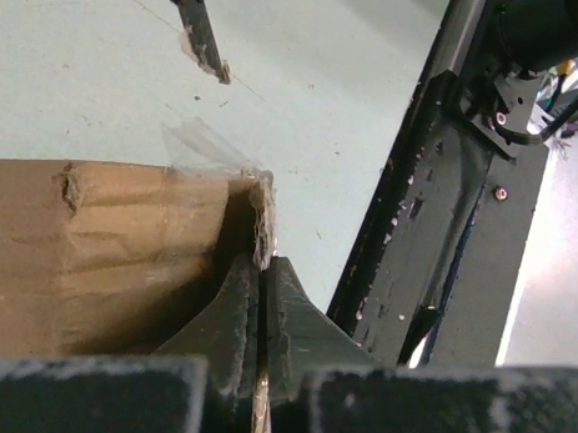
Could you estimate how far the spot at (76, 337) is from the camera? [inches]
Approximately 3.9 inches.
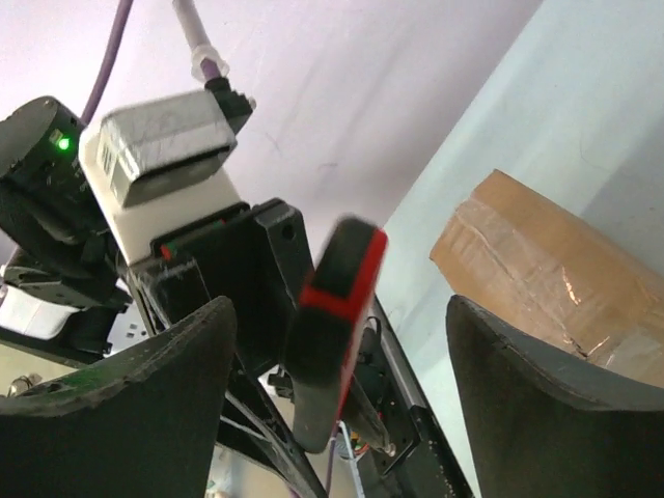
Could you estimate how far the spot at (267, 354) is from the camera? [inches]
Approximately 9.6 inches.
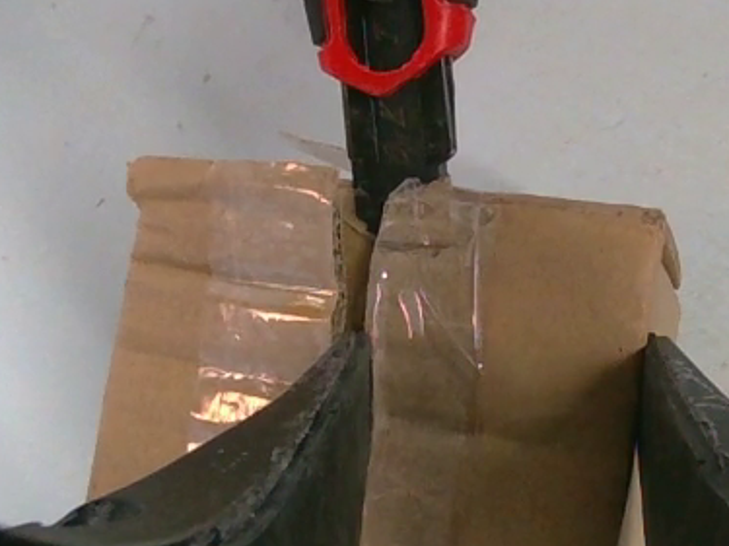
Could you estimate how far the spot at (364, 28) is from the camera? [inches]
Approximately 5.8 inches.
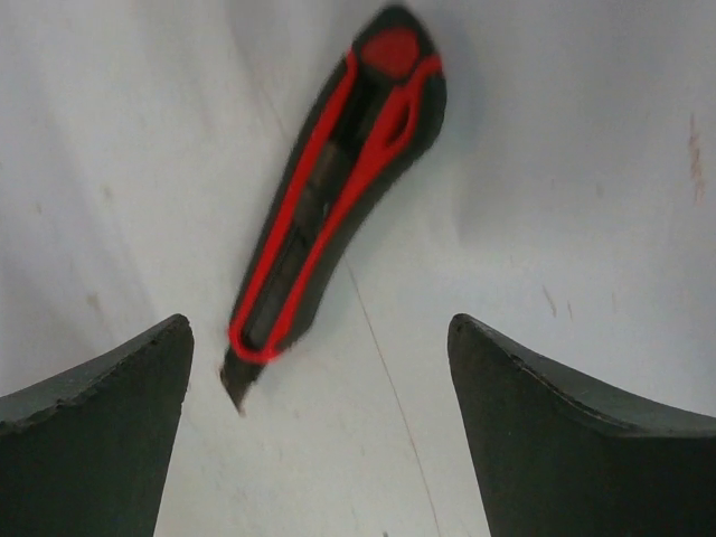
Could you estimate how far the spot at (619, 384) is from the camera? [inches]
Approximately 6.3 inches.
